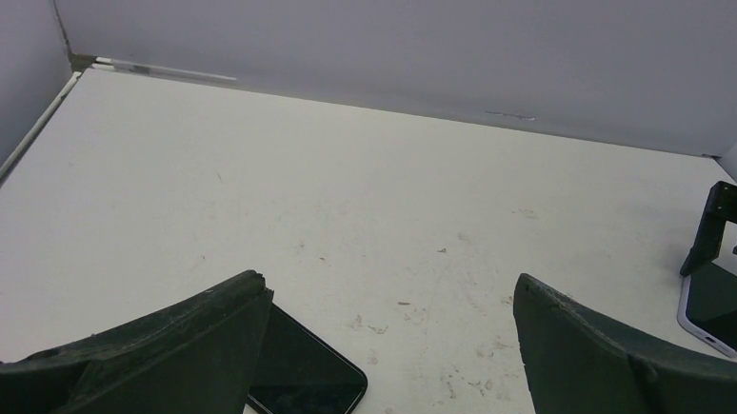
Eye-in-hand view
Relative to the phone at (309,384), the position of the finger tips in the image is higher.
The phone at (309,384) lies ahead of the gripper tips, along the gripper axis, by 3 centimeters.
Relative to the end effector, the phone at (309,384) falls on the left.
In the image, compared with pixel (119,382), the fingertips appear higher.
